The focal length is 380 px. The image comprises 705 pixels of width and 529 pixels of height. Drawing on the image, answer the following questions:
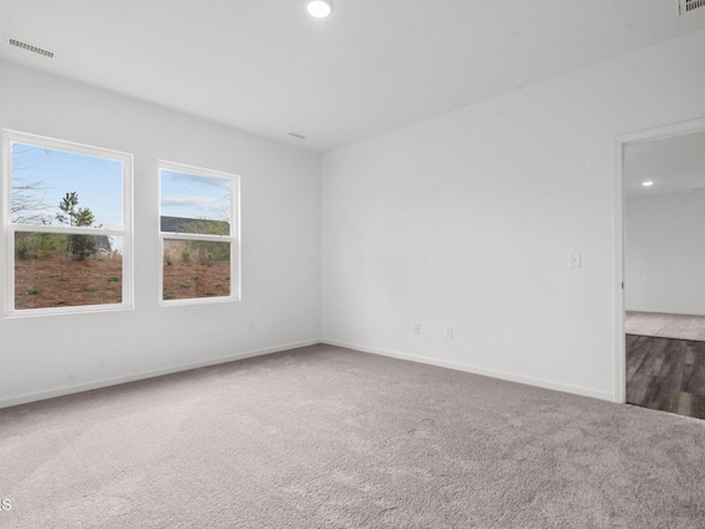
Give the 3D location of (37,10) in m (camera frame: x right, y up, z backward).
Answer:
(-2.03, 1.64, -2.51)

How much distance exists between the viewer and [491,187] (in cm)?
378

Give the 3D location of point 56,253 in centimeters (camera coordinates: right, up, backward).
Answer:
(-262, 10, -344)

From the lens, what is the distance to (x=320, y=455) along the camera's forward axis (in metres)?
2.24

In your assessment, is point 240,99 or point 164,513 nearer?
point 164,513

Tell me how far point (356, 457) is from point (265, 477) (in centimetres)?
52

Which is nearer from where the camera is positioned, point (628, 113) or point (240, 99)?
point (628, 113)

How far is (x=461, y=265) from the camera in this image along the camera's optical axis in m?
4.01

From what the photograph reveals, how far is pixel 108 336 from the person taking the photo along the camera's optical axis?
3624mm

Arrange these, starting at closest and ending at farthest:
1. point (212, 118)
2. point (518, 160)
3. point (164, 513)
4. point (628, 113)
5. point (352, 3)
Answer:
1. point (164, 513)
2. point (352, 3)
3. point (628, 113)
4. point (518, 160)
5. point (212, 118)

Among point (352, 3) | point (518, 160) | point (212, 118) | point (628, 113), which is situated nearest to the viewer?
point (352, 3)

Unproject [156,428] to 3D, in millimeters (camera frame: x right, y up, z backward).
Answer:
(-1359, -1138, -2673)

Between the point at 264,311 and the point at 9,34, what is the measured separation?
3.36m

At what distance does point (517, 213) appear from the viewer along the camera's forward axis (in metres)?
3.60

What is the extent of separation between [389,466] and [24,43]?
3902mm

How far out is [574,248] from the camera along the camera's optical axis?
10.6ft

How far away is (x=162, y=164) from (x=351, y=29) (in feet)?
8.26

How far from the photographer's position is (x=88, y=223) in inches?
142

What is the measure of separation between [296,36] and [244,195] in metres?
2.29

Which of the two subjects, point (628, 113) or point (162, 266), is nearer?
point (628, 113)

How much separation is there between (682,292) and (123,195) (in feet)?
36.3

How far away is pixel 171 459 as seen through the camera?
2237 millimetres

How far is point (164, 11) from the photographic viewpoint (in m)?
2.51
